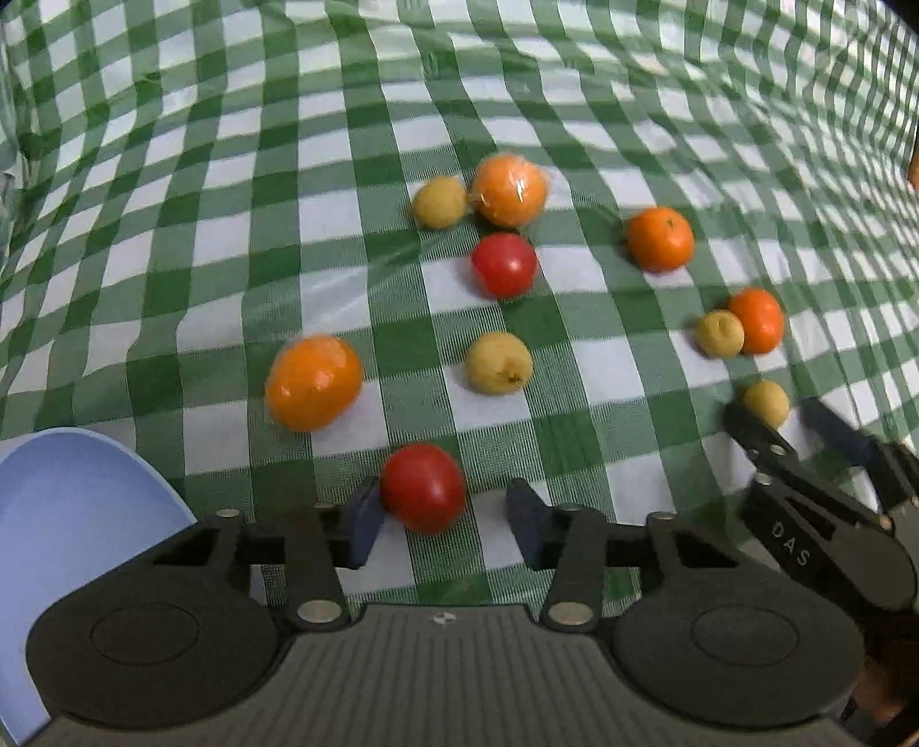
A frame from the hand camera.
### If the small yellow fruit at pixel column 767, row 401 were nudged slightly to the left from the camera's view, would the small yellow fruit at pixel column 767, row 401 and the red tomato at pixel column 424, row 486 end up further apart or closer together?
closer together

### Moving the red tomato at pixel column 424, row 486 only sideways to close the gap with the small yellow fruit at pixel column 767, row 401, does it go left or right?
right

